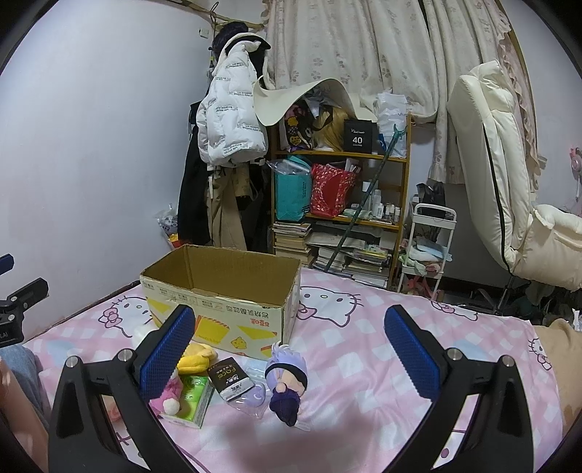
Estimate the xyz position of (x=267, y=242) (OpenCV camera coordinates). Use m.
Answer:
(-0.127, 0.004, 1.308)

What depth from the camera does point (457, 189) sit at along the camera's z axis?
96.4 centimetres

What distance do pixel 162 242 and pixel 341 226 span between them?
1060mm

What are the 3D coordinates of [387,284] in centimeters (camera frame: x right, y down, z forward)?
(51.5, 22.6, 108.9)

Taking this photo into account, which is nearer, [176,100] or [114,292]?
[114,292]

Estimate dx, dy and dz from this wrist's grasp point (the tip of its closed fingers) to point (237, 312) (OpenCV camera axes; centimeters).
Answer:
(-6.8, 5.5, 14.3)

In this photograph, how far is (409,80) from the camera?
83.8cm

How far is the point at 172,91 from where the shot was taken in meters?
1.016

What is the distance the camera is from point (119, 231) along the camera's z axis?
0.963 m

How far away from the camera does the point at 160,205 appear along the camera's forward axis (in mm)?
1164

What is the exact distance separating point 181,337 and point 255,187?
1.268 meters

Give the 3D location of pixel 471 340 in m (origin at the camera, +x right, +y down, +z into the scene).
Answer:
(0.364, 0.197, 0.305)

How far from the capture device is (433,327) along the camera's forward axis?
361mm

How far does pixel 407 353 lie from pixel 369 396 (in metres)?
0.244

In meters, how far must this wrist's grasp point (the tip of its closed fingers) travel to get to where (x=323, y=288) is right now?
0.395

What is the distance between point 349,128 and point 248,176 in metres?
0.603

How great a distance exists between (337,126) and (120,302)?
1.118m

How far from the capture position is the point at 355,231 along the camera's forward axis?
3.770ft

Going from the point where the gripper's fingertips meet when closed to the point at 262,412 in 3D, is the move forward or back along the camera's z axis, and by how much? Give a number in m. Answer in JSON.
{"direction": "forward", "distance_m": 0.093}

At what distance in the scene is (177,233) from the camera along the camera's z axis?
3.776ft

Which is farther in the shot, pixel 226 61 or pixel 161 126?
pixel 161 126

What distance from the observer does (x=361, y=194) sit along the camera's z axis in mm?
1138

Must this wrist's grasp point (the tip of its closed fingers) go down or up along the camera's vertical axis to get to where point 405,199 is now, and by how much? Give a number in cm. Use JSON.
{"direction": "up", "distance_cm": 22.5}

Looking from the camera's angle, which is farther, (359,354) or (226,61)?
(226,61)

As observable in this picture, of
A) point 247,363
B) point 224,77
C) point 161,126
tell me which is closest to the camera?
point 247,363

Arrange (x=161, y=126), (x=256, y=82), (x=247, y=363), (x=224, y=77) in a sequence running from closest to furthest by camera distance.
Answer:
(x=247, y=363)
(x=224, y=77)
(x=256, y=82)
(x=161, y=126)

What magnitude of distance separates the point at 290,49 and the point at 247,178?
0.922 meters
